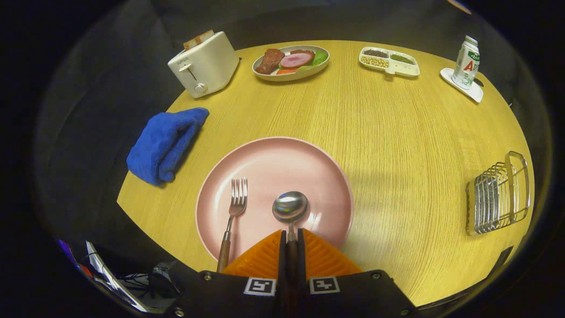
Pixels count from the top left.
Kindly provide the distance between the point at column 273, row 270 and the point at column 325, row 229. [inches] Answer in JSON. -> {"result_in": 4.5}
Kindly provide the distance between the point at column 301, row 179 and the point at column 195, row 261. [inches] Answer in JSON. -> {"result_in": 8.6}
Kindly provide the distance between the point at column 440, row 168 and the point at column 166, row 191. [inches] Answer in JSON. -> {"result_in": 18.2}
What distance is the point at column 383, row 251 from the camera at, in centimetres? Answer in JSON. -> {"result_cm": 15.3}
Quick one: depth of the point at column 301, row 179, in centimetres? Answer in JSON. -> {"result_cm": 22.4}
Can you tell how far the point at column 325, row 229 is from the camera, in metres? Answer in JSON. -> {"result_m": 0.180}
